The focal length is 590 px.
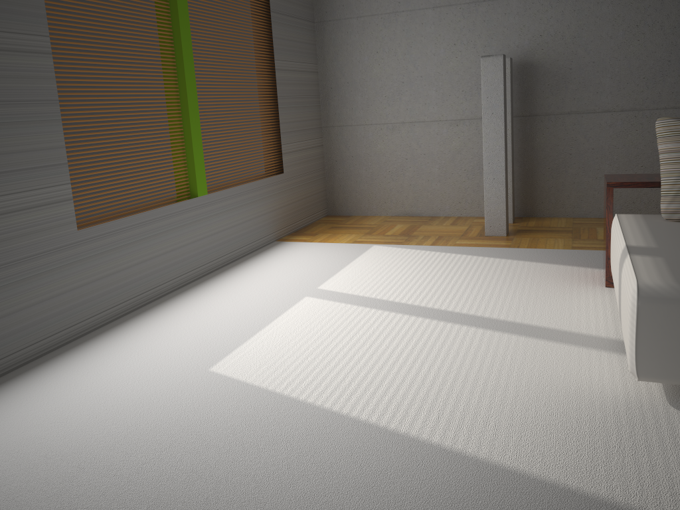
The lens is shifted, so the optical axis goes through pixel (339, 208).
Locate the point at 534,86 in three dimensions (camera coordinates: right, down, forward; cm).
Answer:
(204, -127, 613)

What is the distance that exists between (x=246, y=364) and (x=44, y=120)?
1.84 m

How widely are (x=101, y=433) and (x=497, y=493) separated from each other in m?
1.65

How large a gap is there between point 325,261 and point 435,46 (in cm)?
286

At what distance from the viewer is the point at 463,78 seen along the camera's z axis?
6387mm

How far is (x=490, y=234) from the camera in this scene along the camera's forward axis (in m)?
5.63

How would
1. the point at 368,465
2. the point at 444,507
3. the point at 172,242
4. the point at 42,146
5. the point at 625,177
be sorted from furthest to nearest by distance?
the point at 172,242 > the point at 625,177 > the point at 42,146 > the point at 368,465 > the point at 444,507

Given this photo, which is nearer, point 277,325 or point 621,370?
point 621,370

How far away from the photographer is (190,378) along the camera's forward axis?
3.00 meters

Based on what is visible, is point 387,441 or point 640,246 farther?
point 640,246

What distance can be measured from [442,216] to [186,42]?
3.48 meters

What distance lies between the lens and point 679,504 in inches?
73.5

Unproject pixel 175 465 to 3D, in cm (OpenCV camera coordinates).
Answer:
(-63, 99, 225)

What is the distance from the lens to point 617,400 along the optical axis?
2510 millimetres

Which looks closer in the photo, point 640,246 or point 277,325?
point 640,246

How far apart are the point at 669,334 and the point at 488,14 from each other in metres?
4.57

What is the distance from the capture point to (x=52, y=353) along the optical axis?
345 centimetres

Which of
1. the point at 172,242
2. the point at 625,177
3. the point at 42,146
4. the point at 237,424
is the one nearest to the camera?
the point at 237,424

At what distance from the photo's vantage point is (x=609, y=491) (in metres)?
1.95

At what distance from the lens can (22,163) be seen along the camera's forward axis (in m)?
3.28

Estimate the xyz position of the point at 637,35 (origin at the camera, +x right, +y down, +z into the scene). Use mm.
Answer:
(2893, -1675, 5701)

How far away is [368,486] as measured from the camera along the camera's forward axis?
6.74 ft

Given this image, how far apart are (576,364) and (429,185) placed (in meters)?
4.01
